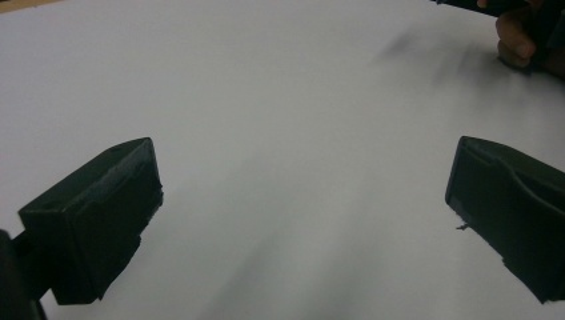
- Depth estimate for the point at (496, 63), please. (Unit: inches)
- Its depth is about 12.2 in.
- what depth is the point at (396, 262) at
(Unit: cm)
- 14.1 cm from the camera.
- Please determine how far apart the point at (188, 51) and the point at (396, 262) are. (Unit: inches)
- My estimate is 9.7 in.
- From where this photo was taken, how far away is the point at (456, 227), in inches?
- Around 6.3 in.
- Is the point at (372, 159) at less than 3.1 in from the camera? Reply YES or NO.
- NO
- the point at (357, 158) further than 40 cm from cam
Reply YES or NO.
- NO
